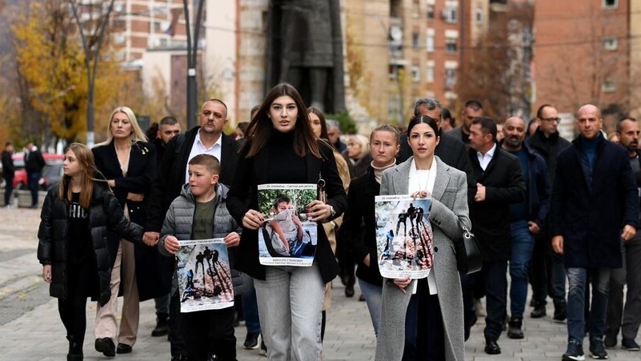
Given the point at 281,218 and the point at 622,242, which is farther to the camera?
the point at 622,242

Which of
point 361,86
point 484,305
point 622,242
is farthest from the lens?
point 361,86

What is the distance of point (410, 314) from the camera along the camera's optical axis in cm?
747

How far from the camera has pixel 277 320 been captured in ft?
25.2

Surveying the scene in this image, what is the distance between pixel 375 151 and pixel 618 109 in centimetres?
5513

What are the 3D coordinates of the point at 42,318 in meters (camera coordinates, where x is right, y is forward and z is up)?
(-2.82, 13.58, -1.41)

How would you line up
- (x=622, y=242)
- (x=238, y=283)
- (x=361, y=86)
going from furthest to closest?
1. (x=361, y=86)
2. (x=622, y=242)
3. (x=238, y=283)

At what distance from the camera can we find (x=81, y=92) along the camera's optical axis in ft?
204

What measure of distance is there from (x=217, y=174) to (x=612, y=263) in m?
3.57

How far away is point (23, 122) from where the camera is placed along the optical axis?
72521mm

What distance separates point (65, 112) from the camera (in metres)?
63.0

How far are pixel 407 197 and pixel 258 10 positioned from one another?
25687 millimetres

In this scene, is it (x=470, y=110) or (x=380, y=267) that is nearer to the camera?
(x=380, y=267)

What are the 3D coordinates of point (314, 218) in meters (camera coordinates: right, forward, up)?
(-0.04, 7.54, -0.22)

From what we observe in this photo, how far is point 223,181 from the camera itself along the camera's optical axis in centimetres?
957

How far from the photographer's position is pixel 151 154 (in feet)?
37.0

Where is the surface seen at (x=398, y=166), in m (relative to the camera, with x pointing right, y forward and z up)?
(0.45, 7.67, 0.08)

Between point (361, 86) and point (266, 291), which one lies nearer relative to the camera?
point (266, 291)

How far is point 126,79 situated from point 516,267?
57685mm

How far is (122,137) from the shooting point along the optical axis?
36.8 ft

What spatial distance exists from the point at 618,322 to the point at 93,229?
15.4 feet

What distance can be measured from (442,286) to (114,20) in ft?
201

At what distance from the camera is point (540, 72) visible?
255ft
